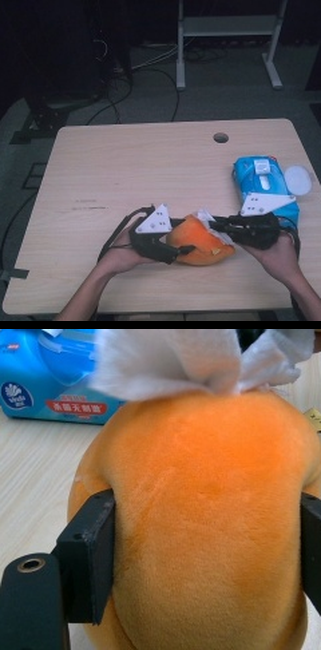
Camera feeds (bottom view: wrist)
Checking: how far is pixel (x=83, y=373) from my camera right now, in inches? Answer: 9.9 in
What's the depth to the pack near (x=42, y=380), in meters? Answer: 0.262 m
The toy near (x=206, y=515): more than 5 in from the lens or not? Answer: no
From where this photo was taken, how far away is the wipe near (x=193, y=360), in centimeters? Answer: 8.3 cm
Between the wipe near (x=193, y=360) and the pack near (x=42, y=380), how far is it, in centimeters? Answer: 22.1 cm
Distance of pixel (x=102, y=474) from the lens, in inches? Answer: 3.7 in
